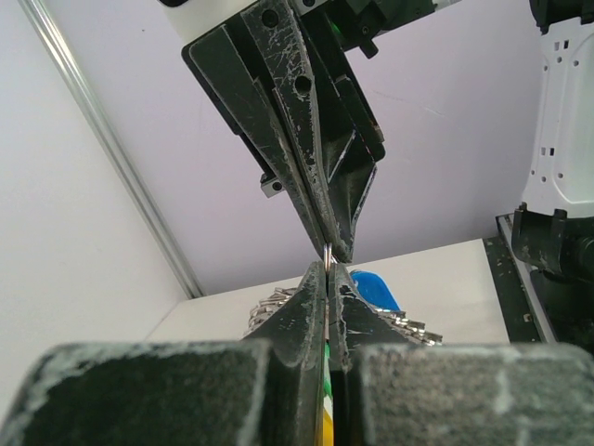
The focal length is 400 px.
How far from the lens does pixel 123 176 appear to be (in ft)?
3.03

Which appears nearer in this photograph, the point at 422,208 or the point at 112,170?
the point at 422,208

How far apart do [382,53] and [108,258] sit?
663 mm

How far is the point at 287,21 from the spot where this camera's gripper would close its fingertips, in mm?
112

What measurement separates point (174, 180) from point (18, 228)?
30.8cm

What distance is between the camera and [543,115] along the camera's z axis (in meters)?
0.40

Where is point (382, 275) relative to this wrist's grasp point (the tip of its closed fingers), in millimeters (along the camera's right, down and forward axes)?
(148, 79, 584)

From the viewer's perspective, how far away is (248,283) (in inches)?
38.77

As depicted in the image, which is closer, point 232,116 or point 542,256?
point 232,116

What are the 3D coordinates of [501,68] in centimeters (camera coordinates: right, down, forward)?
(34.7, -26.3, 64.8)

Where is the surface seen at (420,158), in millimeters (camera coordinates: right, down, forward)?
(237, -123, 748)

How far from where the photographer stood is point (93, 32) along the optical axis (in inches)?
32.68

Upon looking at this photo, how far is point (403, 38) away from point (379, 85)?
8.7cm

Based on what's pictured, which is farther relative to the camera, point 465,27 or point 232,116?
point 465,27

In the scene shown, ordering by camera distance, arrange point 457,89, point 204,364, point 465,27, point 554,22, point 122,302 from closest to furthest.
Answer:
point 204,364
point 554,22
point 465,27
point 457,89
point 122,302

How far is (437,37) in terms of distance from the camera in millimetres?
658

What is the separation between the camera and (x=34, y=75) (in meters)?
0.80

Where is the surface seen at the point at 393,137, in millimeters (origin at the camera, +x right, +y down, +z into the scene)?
(184, -161, 746)

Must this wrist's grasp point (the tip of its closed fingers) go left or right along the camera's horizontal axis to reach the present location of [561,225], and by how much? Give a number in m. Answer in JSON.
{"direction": "right", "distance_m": 0.258}

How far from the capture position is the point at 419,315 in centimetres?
58.6

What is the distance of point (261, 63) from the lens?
0.613 feet

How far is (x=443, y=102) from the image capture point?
697mm

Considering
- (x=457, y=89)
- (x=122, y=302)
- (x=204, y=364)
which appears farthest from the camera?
(x=122, y=302)

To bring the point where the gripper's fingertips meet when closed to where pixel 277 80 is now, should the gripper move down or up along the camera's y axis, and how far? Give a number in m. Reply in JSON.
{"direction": "up", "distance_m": 0.082}

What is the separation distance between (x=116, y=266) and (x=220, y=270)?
232 millimetres

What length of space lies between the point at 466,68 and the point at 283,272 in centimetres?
57.2

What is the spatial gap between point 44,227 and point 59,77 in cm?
31.9
